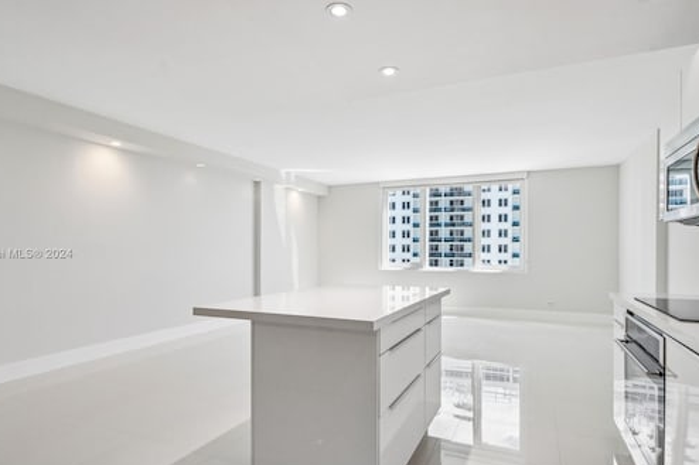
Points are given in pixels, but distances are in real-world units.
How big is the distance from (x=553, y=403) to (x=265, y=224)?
17.4ft

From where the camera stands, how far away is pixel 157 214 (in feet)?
17.1

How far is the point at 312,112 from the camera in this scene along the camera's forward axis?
417 centimetres

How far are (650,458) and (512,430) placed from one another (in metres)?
1.03

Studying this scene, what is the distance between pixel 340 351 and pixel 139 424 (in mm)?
1871

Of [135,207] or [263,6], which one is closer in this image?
[263,6]

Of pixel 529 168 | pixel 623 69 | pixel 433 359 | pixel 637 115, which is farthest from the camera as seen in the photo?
pixel 529 168

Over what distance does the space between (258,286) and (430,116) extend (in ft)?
13.5

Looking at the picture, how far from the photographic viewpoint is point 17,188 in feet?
12.4

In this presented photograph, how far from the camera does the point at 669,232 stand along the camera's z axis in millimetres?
4534

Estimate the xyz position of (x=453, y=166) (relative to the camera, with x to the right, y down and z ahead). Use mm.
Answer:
(1716, -1082, 6824)

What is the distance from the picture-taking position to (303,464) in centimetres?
170

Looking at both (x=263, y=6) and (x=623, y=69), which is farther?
(x=623, y=69)

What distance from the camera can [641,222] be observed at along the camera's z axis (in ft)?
17.4

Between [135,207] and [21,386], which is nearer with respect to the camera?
[21,386]

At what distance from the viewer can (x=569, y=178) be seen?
23.1 ft

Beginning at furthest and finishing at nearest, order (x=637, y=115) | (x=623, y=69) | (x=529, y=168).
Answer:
(x=529, y=168)
(x=637, y=115)
(x=623, y=69)

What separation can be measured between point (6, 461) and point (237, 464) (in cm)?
128

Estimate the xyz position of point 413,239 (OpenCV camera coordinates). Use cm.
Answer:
(132, 17, 839)

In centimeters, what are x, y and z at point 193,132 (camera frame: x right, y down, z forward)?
(-185, -117, 484)

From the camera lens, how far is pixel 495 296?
7.42 m

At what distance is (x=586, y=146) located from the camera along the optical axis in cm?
552

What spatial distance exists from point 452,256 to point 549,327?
235 centimetres
